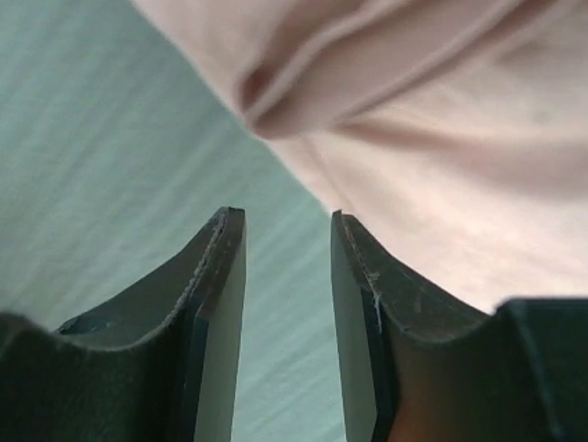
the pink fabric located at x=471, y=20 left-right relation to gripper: Right
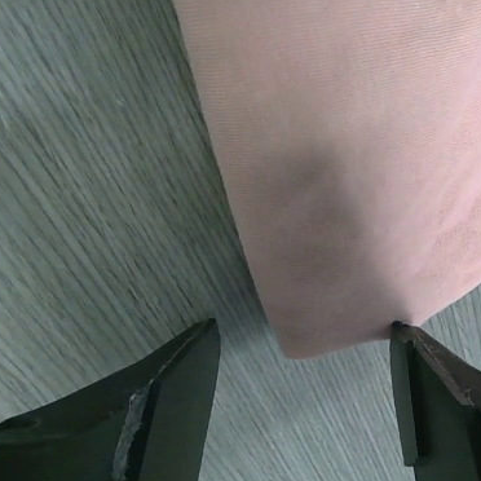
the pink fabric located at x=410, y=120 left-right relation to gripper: Right
